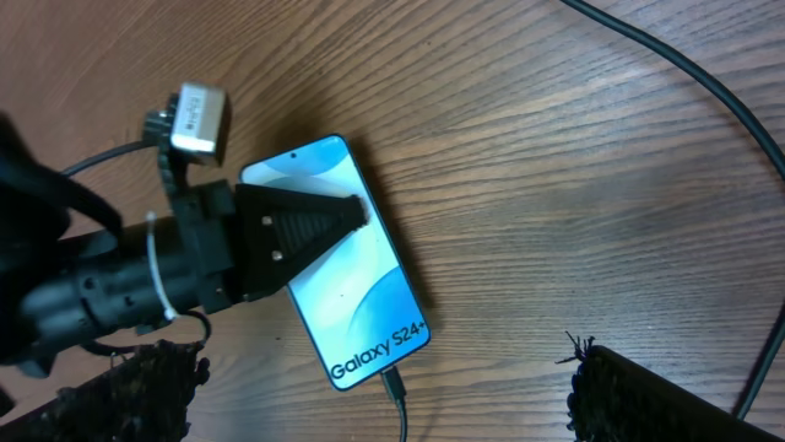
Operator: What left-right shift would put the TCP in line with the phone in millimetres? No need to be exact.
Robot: left 25
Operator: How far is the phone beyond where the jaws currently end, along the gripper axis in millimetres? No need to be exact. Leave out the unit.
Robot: 145
